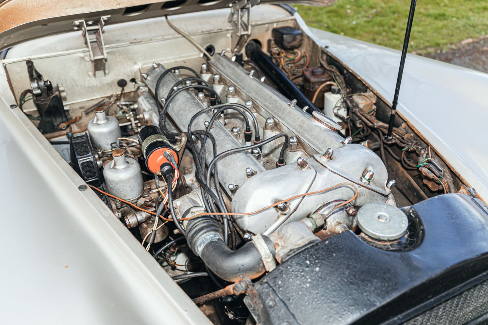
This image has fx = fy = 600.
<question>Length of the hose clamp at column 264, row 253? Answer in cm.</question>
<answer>7.2 centimetres</answer>
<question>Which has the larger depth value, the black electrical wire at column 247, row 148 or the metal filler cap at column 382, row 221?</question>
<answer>The black electrical wire</answer>
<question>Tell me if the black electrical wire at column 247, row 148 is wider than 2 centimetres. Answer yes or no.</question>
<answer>No</answer>
